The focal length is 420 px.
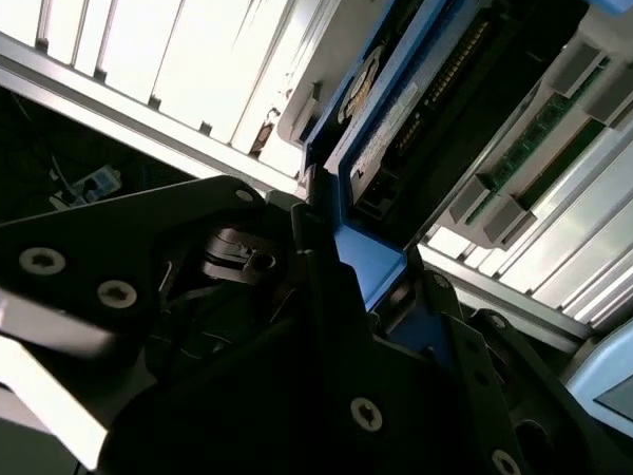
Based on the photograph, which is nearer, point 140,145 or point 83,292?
point 83,292

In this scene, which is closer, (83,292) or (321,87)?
(83,292)

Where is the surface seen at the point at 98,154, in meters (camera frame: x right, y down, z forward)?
(-0.628, -0.239, 1.202)

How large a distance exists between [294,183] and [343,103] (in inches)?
5.50

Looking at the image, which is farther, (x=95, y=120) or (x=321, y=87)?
(x=95, y=120)

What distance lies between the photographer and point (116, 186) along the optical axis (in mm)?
1240

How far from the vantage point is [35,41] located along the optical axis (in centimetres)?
28.2

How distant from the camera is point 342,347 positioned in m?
0.075

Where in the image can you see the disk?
(387, 124)

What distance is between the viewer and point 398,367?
0.278 feet

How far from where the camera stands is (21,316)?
0.202ft

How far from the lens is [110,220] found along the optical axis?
0.081 m

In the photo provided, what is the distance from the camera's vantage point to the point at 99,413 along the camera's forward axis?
0.061 meters

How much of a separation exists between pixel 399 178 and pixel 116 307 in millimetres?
83

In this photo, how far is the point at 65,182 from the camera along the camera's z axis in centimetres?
124.0

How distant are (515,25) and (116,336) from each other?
4.29 inches

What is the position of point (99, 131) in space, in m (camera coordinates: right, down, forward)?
(-0.163, -0.080, 0.313)

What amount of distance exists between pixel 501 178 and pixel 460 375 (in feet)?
0.813
